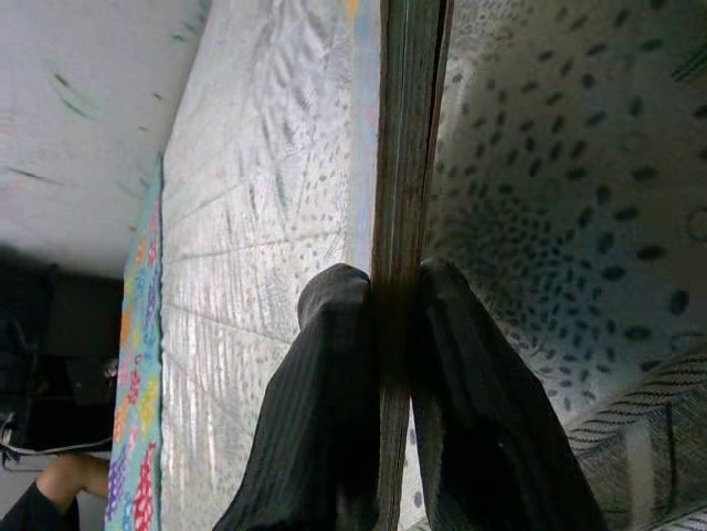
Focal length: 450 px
What's the z-distance of the point at x=328, y=224 from the camera?
Roughly 36.1 cm from the viewpoint.
What's the z-distance of the point at x=405, y=18 from the camera?
Roughly 7.5 cm from the viewpoint.
What's the z-distance of the point at x=563, y=274 from the camera?
Roughly 17.8 cm from the viewpoint.
What's the z-distance of the point at x=157, y=368 from the camera?
Roughly 90.2 cm from the viewpoint.
What's the z-distance of the point at x=318, y=23 from the camera?
Roughly 47.3 cm from the viewpoint.
